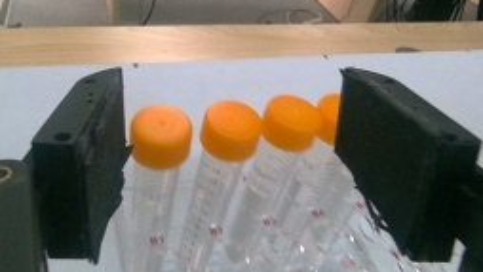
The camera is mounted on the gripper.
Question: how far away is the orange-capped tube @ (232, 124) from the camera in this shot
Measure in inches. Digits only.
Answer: 5.6

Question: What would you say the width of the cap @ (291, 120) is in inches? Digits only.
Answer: 0.7

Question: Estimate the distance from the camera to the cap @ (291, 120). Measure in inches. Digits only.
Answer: 5.8

